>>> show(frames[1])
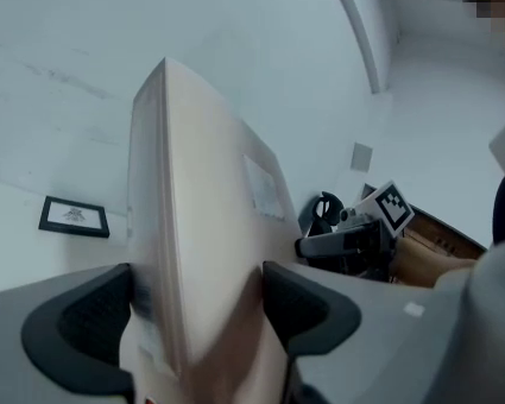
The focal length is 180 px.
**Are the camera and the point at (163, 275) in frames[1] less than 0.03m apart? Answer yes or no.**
no

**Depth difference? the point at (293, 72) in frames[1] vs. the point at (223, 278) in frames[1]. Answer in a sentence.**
The front-to-back separation from the point at (223, 278) in frames[1] back to the point at (293, 72) in frames[1] is 0.525m.

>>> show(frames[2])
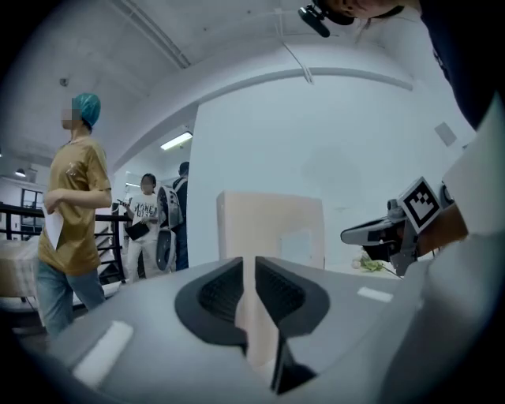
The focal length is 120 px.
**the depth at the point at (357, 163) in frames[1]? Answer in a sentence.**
The distance from the camera to the point at (357, 163) in frames[1] comes out to 1.441m.

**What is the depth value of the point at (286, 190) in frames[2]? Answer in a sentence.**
In camera coordinates, the point at (286, 190) in frames[2] has a depth of 0.632m.

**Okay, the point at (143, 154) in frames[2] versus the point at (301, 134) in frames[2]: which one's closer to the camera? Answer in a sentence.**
Checking the point at (143, 154) in frames[2] against the point at (301, 134) in frames[2], the one with less depth is the point at (301, 134) in frames[2].

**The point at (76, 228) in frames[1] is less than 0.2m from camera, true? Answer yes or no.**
no

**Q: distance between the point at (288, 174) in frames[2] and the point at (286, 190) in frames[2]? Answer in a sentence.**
In the real scene, the point at (288, 174) in frames[2] and the point at (286, 190) in frames[2] are separated by 0.095m, point to point.

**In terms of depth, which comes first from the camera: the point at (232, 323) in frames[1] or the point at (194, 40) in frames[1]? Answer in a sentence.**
Between the point at (232, 323) in frames[1] and the point at (194, 40) in frames[1], the one closer to the camera is the point at (232, 323) in frames[1].

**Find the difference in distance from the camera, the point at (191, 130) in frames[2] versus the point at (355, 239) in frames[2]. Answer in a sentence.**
The depth gap between the point at (355, 239) in frames[2] and the farther point at (191, 130) in frames[2] is 2.377m.

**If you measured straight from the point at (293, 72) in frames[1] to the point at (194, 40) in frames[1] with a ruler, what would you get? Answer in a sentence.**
The direct distance between the point at (293, 72) in frames[1] and the point at (194, 40) in frames[1] works out to 0.427m.

